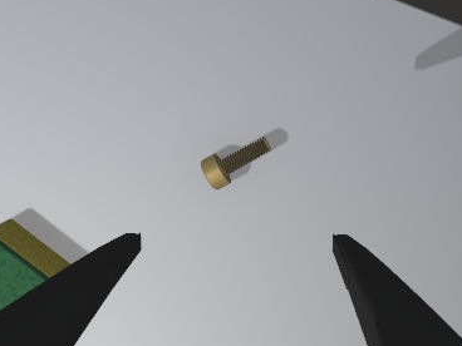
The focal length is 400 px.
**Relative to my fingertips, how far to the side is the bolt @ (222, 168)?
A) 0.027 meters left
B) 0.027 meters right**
A

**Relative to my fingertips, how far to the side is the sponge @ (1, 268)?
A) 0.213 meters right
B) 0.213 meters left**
B

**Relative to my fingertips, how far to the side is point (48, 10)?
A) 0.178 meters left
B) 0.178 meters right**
A

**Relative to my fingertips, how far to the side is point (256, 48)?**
0.003 meters right

